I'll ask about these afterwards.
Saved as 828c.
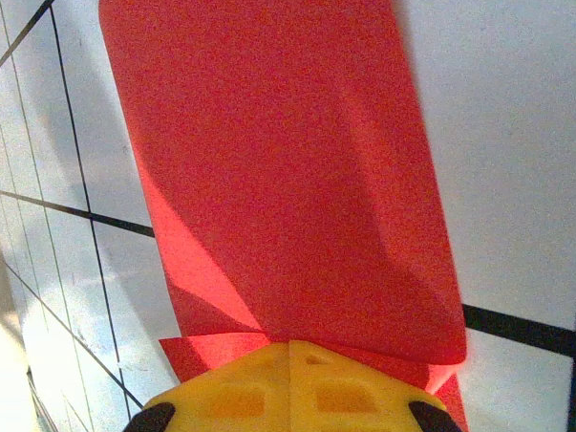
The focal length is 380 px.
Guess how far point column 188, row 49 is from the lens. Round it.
approximately 4 in
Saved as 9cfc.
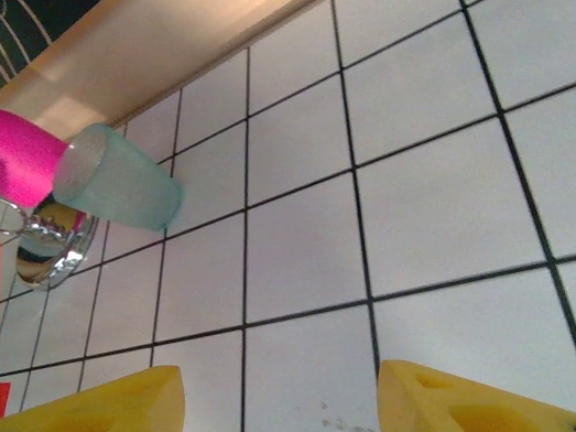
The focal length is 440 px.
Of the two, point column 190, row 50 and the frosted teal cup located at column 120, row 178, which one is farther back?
point column 190, row 50
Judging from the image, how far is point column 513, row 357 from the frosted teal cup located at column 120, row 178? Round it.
approximately 12 in
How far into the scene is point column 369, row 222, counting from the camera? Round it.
approximately 12 in
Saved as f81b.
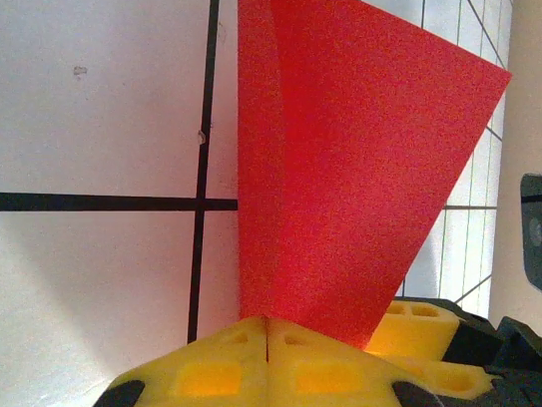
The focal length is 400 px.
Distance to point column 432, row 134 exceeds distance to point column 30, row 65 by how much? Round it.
approximately 2 in
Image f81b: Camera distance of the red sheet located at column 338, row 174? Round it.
approximately 5 in
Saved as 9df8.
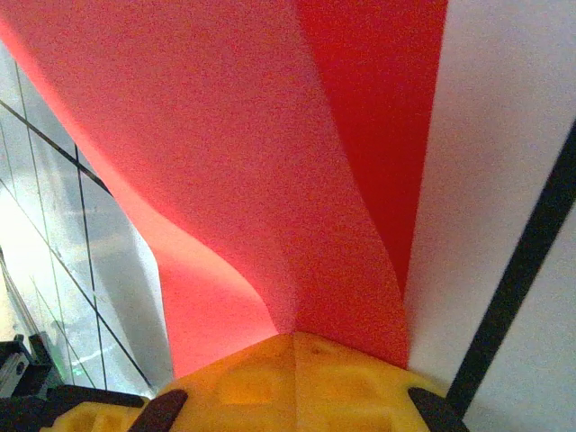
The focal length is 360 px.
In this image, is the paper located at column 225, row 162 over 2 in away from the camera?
yes
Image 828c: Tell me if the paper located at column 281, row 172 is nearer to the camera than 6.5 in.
yes
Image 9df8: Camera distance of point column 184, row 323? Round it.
approximately 5 in
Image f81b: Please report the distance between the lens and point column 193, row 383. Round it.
approximately 3 in
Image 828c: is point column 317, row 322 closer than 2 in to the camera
no
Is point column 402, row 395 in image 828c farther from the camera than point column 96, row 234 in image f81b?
no
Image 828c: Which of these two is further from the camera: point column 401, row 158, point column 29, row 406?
point column 29, row 406
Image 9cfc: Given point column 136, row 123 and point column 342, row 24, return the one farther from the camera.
point column 136, row 123
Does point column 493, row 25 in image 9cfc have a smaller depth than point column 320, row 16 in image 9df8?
no
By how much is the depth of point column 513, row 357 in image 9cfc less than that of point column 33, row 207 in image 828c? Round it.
3 in
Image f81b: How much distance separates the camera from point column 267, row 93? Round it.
approximately 4 in
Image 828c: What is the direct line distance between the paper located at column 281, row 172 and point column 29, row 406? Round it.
approximately 29 in
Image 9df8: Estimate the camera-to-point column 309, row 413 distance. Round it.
approximately 2 in
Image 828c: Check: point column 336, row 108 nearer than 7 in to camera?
yes
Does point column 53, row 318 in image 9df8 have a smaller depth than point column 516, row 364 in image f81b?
no
